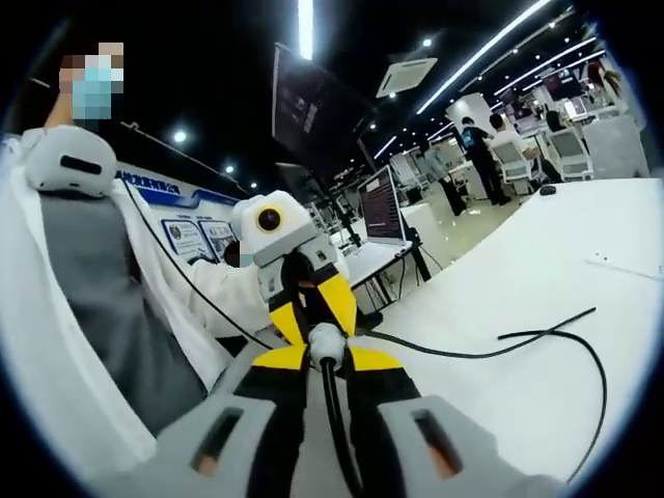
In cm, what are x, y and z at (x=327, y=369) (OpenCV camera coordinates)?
(-0.3, 6.5, 10.6)

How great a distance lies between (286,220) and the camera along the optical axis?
0.739 feet

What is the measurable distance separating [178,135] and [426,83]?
486.4 cm

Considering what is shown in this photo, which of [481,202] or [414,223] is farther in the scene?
[481,202]

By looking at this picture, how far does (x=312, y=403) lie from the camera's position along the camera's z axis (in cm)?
30.1

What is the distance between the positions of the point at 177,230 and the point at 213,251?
62.8cm

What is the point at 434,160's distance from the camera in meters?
3.556

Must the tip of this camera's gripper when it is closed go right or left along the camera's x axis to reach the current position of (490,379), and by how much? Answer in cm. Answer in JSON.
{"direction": "right", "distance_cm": 24.9}

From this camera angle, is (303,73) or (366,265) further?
(366,265)

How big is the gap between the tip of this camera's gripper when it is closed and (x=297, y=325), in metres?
0.042

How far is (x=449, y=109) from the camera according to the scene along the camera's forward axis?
185.21 inches

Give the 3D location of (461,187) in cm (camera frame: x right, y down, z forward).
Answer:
(270.5, -133.1, 389.6)

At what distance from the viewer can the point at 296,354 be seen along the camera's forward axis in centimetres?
9.9

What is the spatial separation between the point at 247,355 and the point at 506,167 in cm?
319.9

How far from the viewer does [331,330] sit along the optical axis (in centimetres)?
13.3

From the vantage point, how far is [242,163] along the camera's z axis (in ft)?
12.939

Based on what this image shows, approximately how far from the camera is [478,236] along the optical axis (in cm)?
233.6

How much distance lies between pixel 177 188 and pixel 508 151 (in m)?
4.539

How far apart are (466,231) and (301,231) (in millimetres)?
3161

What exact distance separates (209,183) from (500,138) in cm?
465.8

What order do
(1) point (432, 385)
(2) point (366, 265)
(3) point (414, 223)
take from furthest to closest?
(3) point (414, 223), (2) point (366, 265), (1) point (432, 385)

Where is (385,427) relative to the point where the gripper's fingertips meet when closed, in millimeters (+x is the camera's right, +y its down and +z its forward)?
(11, -12, -81)

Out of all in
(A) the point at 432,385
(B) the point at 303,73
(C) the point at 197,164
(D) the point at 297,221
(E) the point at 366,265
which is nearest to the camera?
(D) the point at 297,221

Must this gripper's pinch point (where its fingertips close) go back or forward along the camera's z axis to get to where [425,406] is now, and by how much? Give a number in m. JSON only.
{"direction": "back", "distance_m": 0.075}

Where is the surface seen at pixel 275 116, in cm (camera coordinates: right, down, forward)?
(-24.9, -58.4, 80.4)

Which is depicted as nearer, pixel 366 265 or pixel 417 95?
pixel 366 265

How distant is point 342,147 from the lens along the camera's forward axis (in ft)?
2.254
